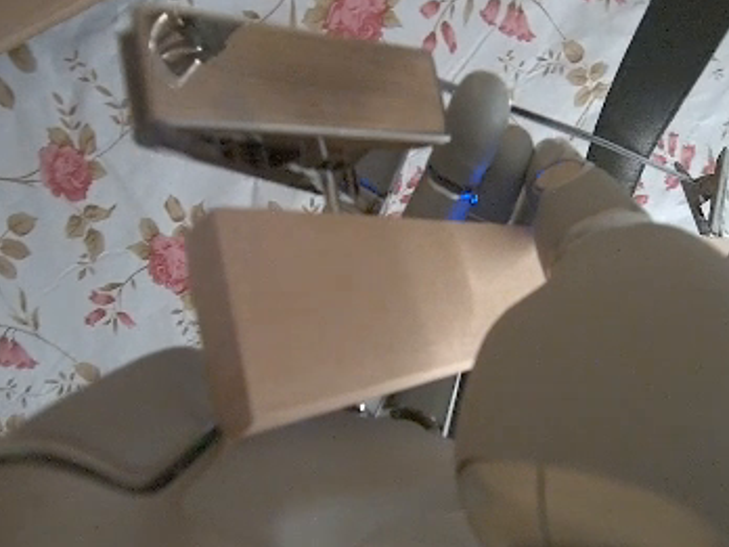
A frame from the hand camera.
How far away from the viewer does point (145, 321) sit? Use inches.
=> 20.1 inches
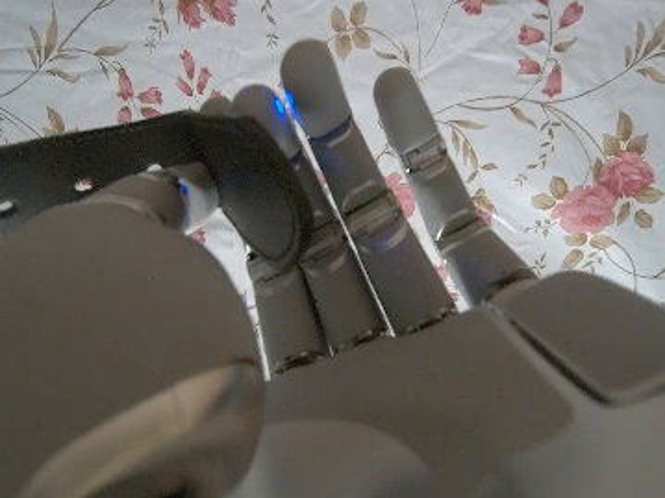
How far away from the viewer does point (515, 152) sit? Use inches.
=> 16.9 inches
